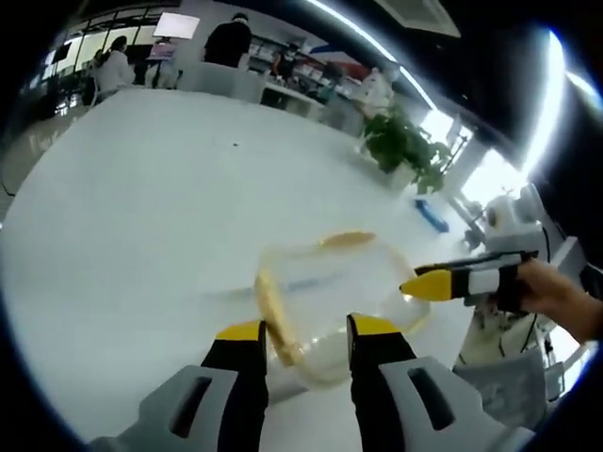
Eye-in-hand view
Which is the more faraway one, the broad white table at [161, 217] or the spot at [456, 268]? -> the broad white table at [161, 217]
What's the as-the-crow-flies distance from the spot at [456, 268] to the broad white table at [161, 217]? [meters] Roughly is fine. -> 0.32 meters
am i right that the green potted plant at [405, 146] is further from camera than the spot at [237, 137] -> yes
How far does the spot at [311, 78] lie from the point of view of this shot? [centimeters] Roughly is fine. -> 348 centimeters
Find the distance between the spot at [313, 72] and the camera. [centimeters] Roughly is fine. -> 339 centimeters
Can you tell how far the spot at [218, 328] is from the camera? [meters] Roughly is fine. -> 0.15 meters
